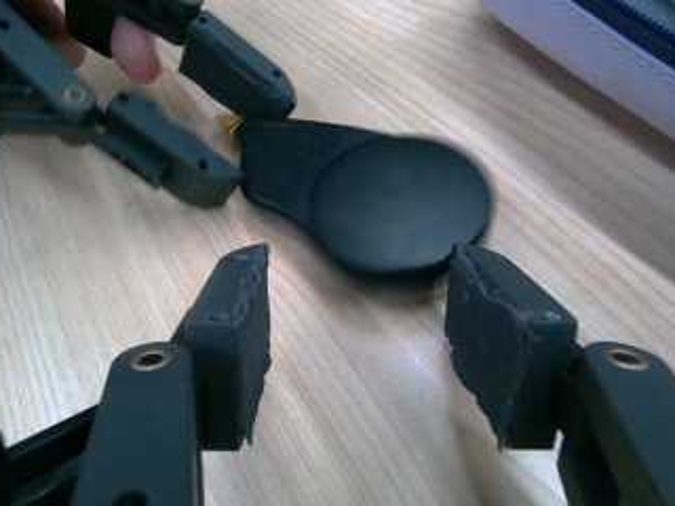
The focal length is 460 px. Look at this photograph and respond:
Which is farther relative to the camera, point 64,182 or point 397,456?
point 64,182

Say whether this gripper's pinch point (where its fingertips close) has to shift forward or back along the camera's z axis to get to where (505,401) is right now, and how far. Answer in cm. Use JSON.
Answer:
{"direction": "back", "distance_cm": 3.9}

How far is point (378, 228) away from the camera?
4.01 inches

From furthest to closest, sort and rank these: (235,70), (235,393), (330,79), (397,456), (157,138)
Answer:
(330,79), (235,70), (157,138), (397,456), (235,393)

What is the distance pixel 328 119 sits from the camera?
0.166m

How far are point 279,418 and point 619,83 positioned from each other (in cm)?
12.4

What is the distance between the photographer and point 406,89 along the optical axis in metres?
0.170

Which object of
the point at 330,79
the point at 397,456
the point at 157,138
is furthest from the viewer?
the point at 330,79

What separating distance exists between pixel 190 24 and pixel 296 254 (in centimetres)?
8.2

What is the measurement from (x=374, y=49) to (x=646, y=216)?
0.117 meters

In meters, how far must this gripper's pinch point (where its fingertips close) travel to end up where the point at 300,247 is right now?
0.029

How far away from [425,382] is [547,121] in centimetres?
9.8

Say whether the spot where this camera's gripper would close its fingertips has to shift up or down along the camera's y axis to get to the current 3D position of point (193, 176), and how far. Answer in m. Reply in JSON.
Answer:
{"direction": "up", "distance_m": 0.029}

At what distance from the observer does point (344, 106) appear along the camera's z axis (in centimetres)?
16.9

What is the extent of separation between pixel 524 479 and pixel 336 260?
0.059 meters

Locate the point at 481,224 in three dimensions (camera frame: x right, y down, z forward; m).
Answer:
(0.032, -0.006, 0.105)

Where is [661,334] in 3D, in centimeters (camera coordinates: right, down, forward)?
(7.5, 1.9, 10.8)

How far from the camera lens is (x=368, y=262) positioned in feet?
0.323

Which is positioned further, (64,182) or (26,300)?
(64,182)

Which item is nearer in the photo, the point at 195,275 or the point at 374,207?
the point at 374,207

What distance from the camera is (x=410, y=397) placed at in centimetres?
10.7

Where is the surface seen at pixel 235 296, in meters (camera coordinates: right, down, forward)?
(-0.016, 0.007, 0.070)

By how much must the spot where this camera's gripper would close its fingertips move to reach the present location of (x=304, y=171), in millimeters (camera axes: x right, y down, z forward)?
(-13, -28, 7)

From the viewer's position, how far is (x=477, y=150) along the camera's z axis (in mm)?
148

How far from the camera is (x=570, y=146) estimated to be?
14.4 centimetres

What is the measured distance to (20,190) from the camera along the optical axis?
0.167 metres

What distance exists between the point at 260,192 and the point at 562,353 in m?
0.090
